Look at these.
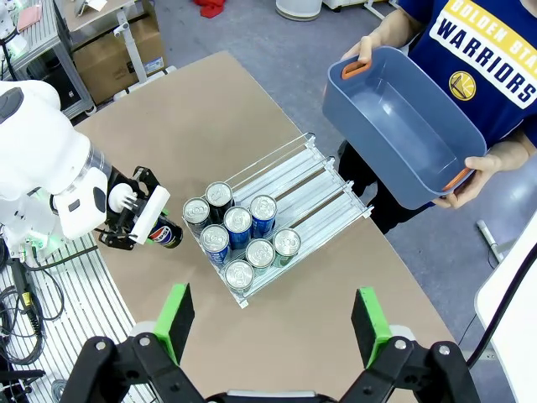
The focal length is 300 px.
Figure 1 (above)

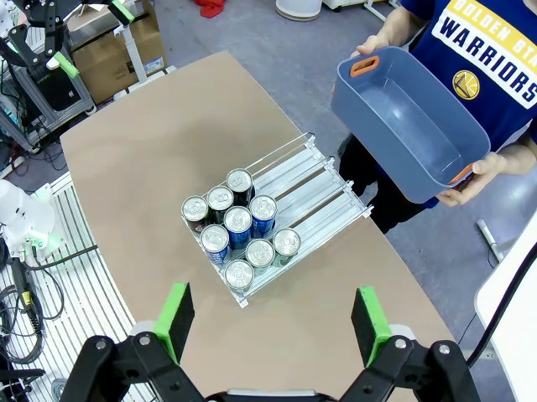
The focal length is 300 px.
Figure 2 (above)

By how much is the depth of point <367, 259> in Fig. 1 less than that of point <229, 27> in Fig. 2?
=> 142.7 cm.
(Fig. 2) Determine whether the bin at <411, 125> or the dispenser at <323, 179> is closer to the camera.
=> The bin.
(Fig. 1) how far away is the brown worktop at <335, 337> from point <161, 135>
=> 65.9 cm.
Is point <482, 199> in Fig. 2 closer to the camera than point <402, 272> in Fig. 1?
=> No.
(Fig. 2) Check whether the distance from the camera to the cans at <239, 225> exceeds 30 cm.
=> Yes.
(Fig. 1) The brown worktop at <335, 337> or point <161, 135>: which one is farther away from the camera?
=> Point <161, 135>.
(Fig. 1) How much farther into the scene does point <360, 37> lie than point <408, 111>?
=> 160.9 cm.
